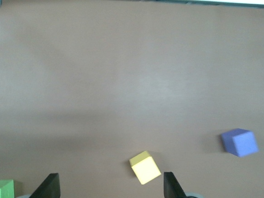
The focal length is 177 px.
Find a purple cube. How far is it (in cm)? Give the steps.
Position in the image: (239, 142)
Edges: (235, 129), (244, 156)
Apparent size = √((244 - 235)² + (156 - 129)²) = 28 px
True size ≈ 8.2 cm
Distance = focal length · true size / apparent size = 177 · 8.2 / 28 = 51.8 cm
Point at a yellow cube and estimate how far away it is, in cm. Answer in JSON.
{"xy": [145, 168], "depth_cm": 48.9}
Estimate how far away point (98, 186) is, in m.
0.550
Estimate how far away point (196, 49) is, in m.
0.538
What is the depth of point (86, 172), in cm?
54.6
